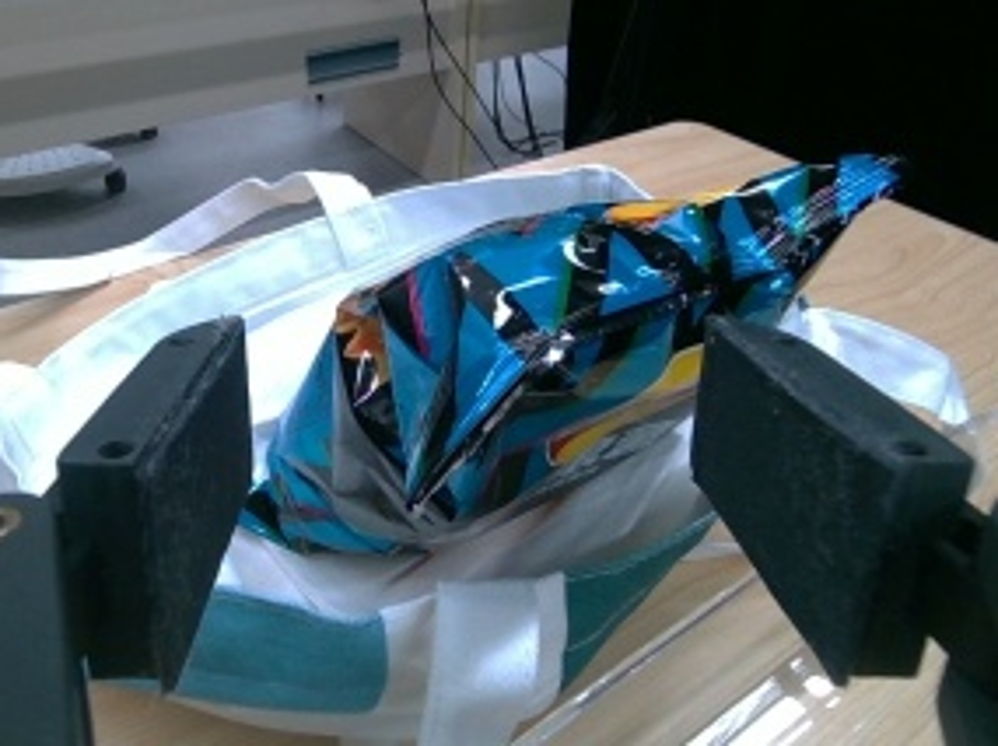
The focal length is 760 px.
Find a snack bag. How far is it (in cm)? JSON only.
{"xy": [506, 369], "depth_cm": 15.9}
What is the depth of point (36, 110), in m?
1.28
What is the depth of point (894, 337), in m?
0.26
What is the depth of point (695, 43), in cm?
142.9
